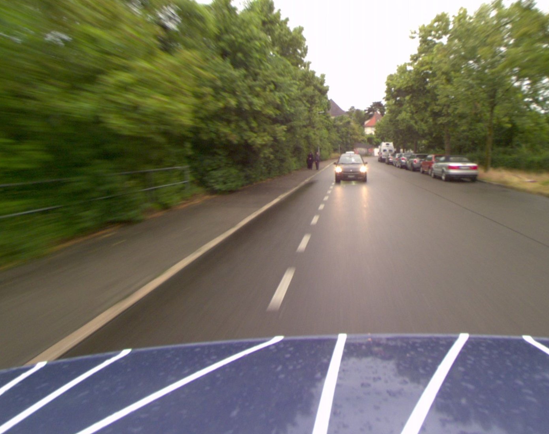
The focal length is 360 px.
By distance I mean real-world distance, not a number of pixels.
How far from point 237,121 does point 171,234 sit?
5915 millimetres

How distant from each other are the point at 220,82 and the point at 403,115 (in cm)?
2973

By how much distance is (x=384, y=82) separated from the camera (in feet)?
83.9

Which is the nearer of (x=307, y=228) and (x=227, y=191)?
(x=307, y=228)

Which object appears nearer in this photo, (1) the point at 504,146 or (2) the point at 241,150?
(2) the point at 241,150

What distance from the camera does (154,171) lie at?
33.1ft

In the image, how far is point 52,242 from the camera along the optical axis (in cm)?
679

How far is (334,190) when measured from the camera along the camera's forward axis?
15202 millimetres

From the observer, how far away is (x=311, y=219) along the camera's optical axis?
8864mm

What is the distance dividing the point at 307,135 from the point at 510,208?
75.4 ft

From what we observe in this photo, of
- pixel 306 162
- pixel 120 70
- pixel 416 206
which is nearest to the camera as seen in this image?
pixel 120 70

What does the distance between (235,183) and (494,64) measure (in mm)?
12980

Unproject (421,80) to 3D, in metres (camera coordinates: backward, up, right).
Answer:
(-25.64, 10.60, 11.59)

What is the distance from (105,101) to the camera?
5613 millimetres

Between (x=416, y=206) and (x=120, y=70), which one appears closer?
(x=120, y=70)

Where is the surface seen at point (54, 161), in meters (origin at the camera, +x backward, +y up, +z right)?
(-6.75, 0.98, -3.56)

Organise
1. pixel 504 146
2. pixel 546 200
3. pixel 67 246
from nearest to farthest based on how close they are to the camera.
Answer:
pixel 67 246, pixel 546 200, pixel 504 146

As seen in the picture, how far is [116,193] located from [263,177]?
1246cm

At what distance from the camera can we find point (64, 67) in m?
5.67

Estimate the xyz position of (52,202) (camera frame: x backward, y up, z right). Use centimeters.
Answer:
(-689, 33, -359)

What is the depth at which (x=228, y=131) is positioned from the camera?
1212 centimetres

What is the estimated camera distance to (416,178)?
65.5ft

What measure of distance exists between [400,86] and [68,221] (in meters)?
23.9
